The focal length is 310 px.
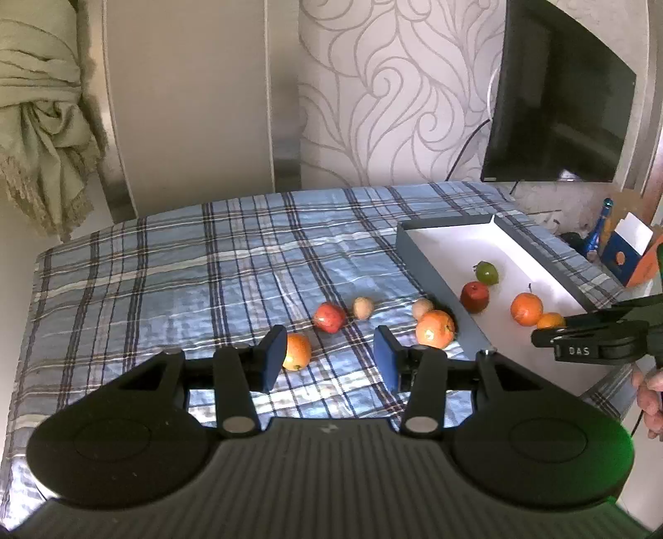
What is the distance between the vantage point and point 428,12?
1.589 feet

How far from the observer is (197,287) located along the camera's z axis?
350 mm

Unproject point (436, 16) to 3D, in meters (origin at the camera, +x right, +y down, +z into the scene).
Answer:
(0.231, -0.535, 0.493)

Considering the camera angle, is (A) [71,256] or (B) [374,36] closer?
(A) [71,256]

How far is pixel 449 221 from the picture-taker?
16.62 inches

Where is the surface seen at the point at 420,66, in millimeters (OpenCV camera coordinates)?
(197, -426, 563)

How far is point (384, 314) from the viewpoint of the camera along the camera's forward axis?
0.32 meters

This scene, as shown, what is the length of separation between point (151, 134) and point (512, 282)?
2.029ft

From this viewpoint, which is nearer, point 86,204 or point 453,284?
point 453,284

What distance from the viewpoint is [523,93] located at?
56.8 centimetres

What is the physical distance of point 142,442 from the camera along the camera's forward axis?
49 millimetres

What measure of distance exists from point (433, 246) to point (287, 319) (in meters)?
0.23

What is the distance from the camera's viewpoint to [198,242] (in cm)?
41.3

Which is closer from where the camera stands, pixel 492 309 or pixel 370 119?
pixel 492 309

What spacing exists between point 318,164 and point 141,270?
0.42m

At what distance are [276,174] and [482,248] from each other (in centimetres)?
38.5

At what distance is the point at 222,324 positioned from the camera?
307mm

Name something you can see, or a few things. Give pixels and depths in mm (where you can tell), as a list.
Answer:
- orange fruit [297, 351]: 258 mm
- black TV [560, 104]: 614 mm
- curtain [46, 125]
- tray [431, 270]: 327 mm
- red fruit [330, 317]: 290 mm
- blue bottle [597, 232]
